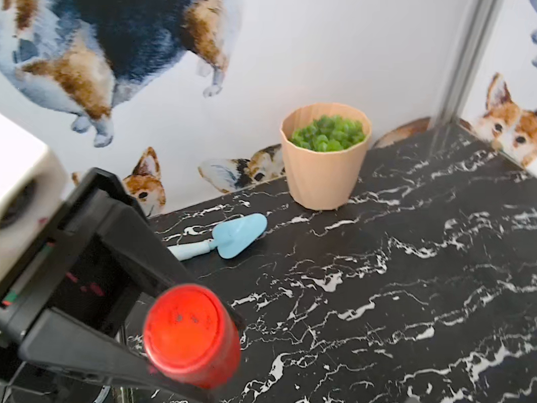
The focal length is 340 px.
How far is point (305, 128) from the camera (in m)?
0.516
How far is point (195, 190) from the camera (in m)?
0.660
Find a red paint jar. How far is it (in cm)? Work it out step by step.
Pixel: (190, 329)
Edges: (164, 292), (217, 386)
Size in the image = √((217 - 164)² + (386 - 292)²) = 108 px
True size ≈ 4.1 cm
Distance = focal length · true size / size in the image = 340 · 4.1 / 108 = 12.9 cm
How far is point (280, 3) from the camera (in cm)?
49.6
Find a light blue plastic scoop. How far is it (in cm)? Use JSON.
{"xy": [234, 234], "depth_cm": 53.6}
